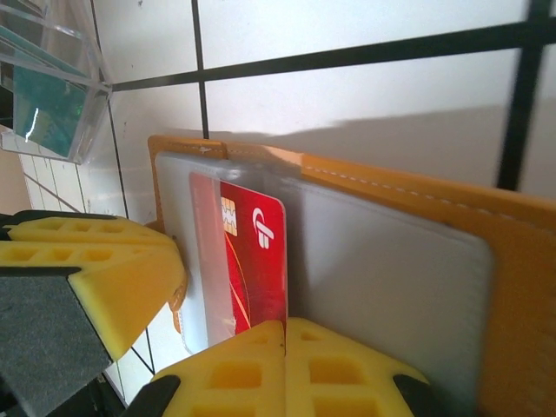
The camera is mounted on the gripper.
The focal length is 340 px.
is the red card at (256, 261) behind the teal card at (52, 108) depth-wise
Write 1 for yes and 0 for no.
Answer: 0
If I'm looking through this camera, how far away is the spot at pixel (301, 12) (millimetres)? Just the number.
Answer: 85
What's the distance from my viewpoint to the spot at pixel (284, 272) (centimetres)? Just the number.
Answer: 8.7
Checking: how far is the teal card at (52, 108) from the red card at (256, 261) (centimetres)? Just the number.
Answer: 17.9
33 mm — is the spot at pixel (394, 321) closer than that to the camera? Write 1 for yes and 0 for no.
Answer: 0
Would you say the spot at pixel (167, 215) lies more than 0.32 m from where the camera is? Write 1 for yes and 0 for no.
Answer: 0
